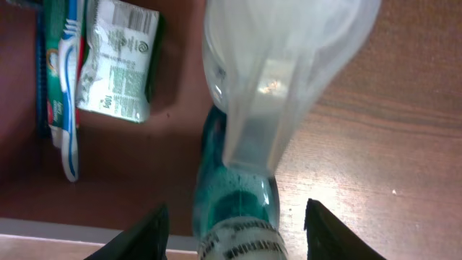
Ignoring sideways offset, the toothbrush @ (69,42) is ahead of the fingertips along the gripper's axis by 10 centimetres.
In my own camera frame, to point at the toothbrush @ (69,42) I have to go up.
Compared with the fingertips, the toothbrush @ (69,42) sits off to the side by 11 centimetres left.
